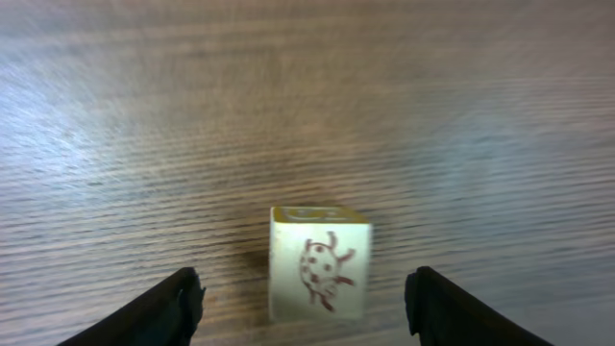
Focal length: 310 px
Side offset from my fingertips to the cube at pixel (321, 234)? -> 0.5 cm to the right
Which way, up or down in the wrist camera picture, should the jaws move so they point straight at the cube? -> up
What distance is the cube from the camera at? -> 9.2 cm
